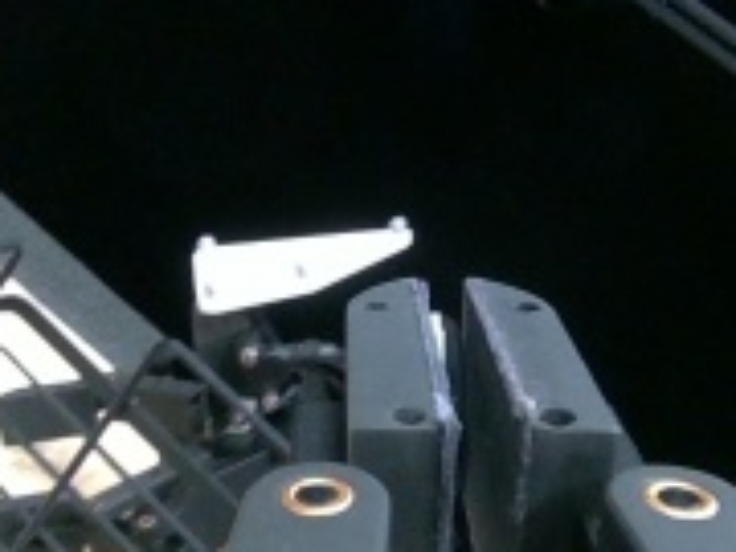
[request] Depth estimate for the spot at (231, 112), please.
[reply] 1305 mm
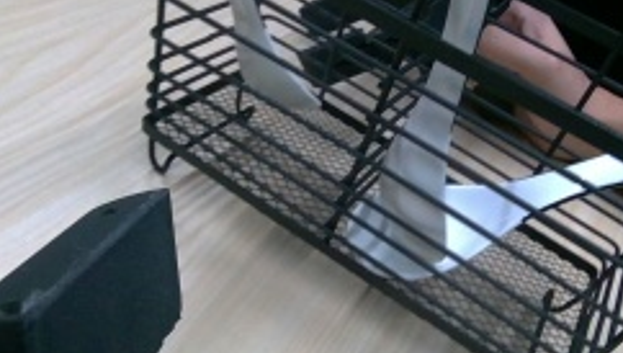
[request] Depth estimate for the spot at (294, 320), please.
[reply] 228 mm
